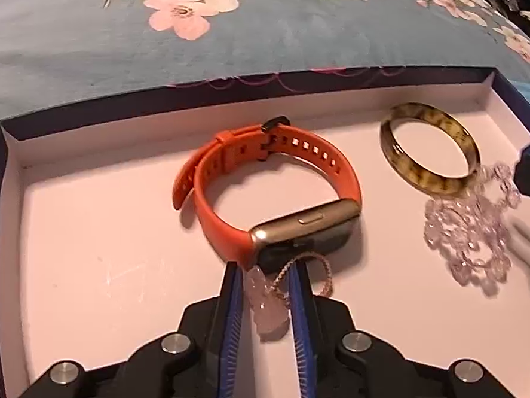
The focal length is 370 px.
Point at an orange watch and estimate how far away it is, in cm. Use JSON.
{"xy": [321, 228], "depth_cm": 12.3}
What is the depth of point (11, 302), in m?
0.105
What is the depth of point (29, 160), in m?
0.141
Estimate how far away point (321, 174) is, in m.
0.170
